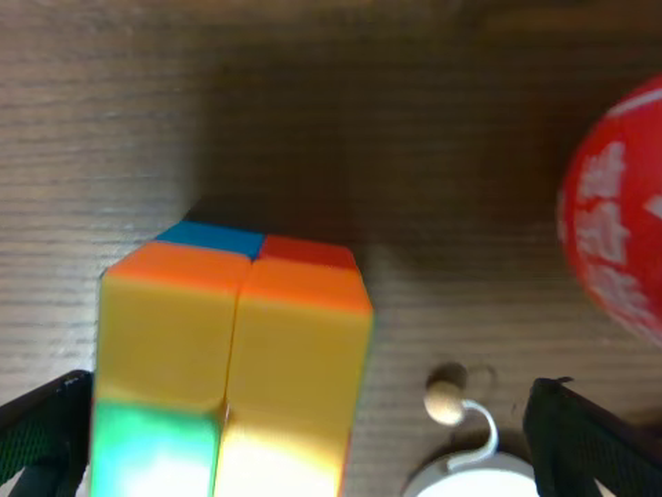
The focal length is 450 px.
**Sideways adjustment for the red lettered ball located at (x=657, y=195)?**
About 6.1 centimetres right, I think.

